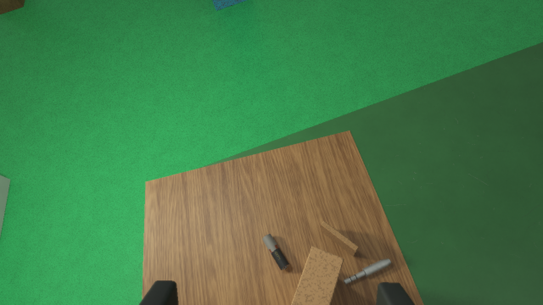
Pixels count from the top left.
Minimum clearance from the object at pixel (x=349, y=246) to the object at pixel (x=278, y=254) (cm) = 6.2
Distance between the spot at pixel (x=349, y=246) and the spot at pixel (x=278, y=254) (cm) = 9.6
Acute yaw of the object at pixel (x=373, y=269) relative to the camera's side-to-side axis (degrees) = 22
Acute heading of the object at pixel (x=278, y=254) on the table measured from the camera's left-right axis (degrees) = 58
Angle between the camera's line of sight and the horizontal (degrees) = 60
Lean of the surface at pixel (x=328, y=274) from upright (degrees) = 90
